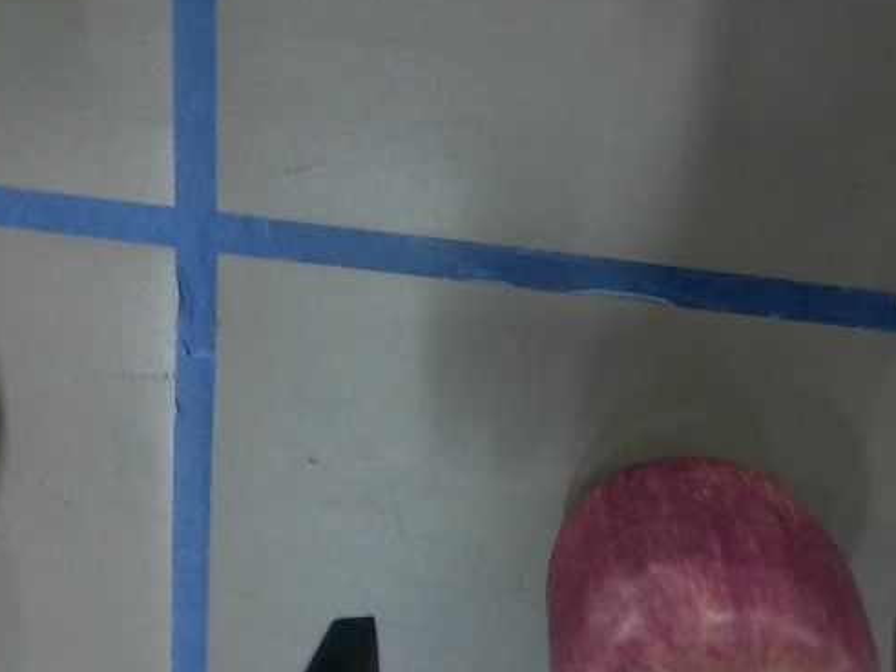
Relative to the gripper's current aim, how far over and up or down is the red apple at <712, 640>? 1.7 centimetres to the right and 0.5 centimetres down.
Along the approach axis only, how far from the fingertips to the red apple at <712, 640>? 0.7 centimetres.
